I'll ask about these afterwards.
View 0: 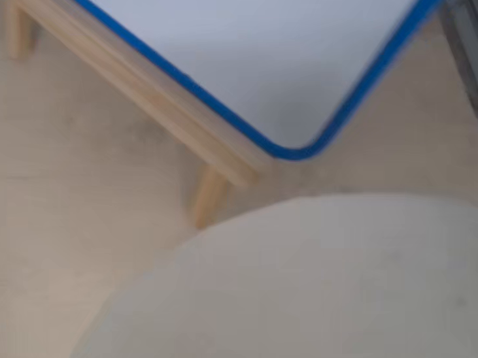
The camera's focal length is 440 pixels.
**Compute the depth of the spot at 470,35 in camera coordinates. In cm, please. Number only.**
37.6

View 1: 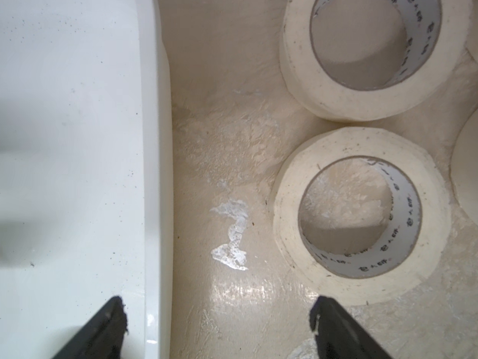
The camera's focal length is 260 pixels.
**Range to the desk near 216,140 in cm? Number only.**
22.2

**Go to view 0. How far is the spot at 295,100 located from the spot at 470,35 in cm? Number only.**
21.8

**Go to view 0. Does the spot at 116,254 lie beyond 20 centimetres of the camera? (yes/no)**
yes

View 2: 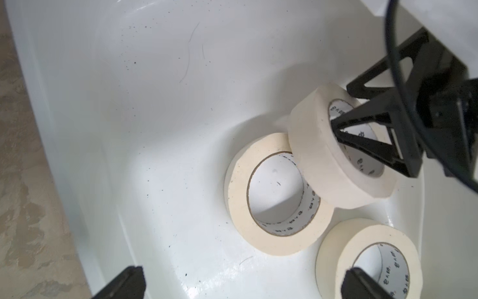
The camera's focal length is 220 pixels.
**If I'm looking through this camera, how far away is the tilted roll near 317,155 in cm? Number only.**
19.0

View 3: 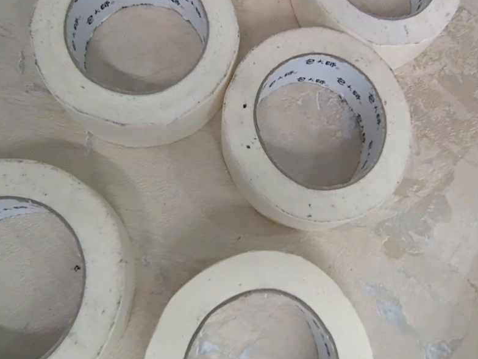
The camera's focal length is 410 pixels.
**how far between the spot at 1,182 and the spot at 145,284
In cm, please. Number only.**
8.8

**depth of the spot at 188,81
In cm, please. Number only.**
23.4

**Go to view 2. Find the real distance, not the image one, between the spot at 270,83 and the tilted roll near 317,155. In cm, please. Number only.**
10.2

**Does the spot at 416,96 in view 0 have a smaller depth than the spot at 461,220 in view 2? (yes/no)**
no

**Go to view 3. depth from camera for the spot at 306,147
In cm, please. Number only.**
26.8

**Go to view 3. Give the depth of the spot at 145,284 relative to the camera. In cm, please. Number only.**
24.4

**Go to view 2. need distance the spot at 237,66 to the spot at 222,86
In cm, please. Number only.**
2.7

